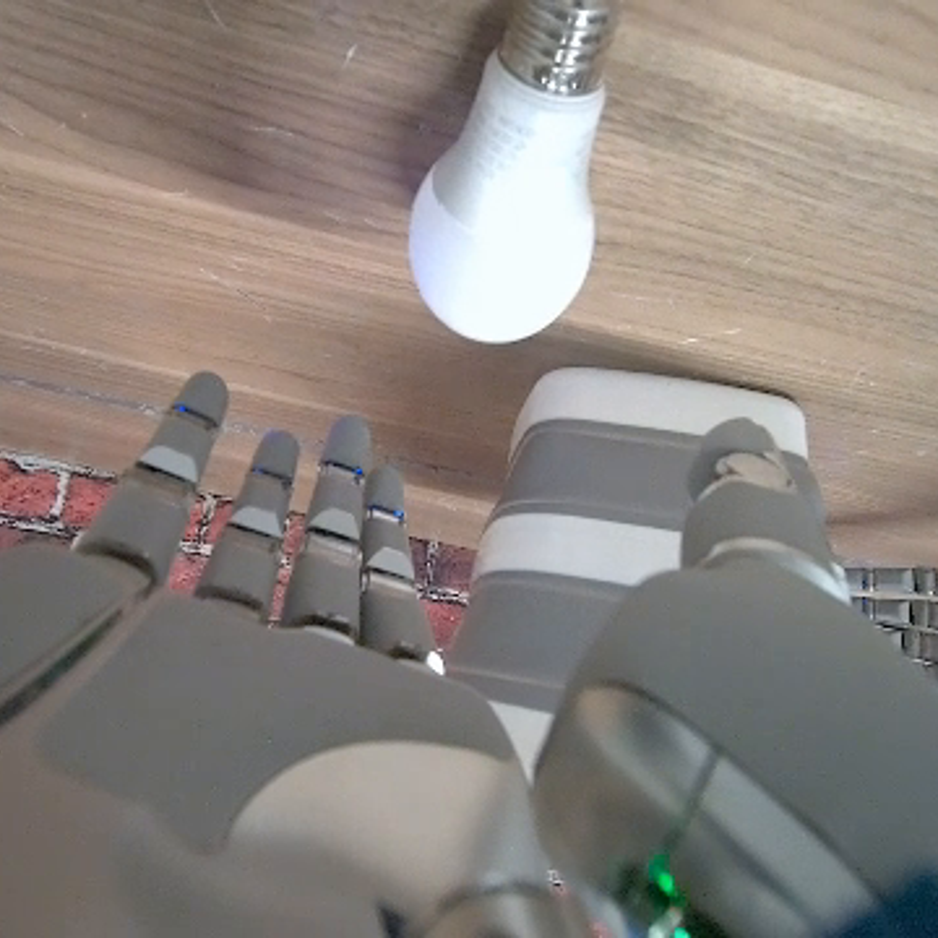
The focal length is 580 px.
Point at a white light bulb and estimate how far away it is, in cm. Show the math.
Location: (511, 199)
Edge pixels: (436, 161), (589, 176)
Apparent size = √((589 - 436)² + (176 - 161)²) = 154 px
True size ≈ 4.3 cm
Distance = focal length × true size / apparent size = 580 × 4.3 / 154 = 16.2 cm
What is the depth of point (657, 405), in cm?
29.0
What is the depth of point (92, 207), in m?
0.261
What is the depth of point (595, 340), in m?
0.284
